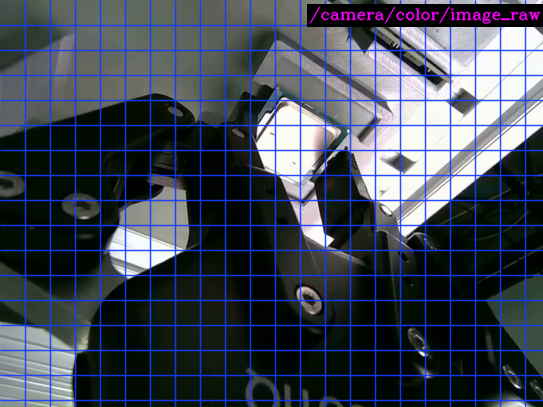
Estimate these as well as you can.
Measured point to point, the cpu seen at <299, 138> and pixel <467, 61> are 7.4cm apart.
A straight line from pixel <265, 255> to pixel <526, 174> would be 98.3cm long.
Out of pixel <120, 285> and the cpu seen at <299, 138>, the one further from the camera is the cpu seen at <299, 138>.
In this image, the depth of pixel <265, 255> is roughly 7.4cm.
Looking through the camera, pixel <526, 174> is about 82.0cm away.
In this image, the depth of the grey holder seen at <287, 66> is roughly 12.7cm.
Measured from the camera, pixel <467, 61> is 13.5cm away.
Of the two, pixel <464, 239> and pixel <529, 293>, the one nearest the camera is pixel <529, 293>.
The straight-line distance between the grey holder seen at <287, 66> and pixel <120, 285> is 9.8cm.
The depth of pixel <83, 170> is 7.4cm.
